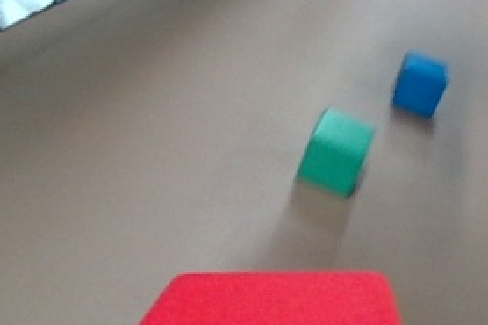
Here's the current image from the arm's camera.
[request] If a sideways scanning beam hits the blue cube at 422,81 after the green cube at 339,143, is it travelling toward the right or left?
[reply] right
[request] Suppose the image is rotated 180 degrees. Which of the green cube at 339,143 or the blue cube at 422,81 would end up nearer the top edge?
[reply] the green cube
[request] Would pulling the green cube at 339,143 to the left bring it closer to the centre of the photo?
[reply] yes
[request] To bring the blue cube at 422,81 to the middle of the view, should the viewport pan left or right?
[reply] right
